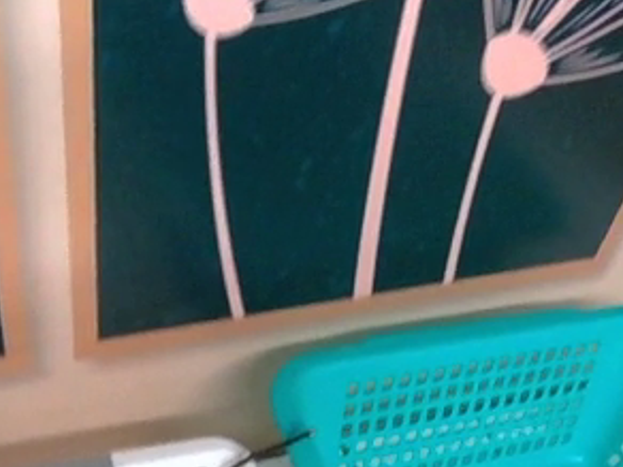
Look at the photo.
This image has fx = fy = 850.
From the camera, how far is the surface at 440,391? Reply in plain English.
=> I'd say 464 mm.
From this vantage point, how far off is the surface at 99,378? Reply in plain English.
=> About 419 mm.
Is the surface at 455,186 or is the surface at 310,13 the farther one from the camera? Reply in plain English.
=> The more distant is the surface at 455,186.
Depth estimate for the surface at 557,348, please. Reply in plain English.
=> The camera is 483 mm from the surface at 557,348.
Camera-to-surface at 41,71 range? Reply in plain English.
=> I'd say 311 mm.
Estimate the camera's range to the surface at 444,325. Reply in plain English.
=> 503 mm or so.
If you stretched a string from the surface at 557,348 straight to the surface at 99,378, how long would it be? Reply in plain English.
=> Just about 257 mm.
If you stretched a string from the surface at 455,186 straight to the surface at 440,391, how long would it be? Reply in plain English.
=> 114 mm or so.
